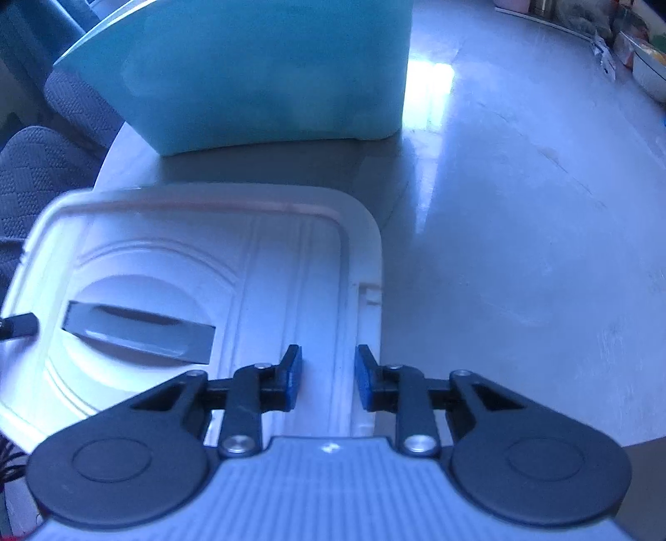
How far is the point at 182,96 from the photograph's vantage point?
0.209 metres

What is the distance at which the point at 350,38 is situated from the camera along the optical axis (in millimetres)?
151

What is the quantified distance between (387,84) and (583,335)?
0.232 m

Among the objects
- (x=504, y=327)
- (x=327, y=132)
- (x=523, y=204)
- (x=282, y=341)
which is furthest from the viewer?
(x=327, y=132)

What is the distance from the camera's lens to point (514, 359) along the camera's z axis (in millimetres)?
171

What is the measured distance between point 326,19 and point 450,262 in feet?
0.593

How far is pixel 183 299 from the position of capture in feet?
0.564

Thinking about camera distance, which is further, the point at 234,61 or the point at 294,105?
the point at 294,105

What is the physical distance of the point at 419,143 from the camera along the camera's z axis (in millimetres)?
250

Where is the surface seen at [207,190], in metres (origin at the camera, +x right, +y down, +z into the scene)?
(-0.080, -0.057, 0.192)

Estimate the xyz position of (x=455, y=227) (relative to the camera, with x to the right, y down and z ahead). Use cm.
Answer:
(9.5, -3.5, 21.4)

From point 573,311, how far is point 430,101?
9.46 inches

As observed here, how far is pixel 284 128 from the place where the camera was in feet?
0.807

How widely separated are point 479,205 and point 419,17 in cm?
40.9

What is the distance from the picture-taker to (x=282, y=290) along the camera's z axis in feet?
0.544

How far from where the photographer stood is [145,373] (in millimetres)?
156

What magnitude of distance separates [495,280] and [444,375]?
7.6cm

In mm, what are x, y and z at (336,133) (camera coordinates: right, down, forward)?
(9, -121, 247)

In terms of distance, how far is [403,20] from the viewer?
0.440 feet

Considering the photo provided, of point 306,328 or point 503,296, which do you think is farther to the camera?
point 503,296

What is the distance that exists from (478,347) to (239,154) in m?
0.269

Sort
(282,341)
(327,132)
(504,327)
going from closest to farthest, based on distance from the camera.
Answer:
(282,341), (504,327), (327,132)

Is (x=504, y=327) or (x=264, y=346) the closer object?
(x=264, y=346)
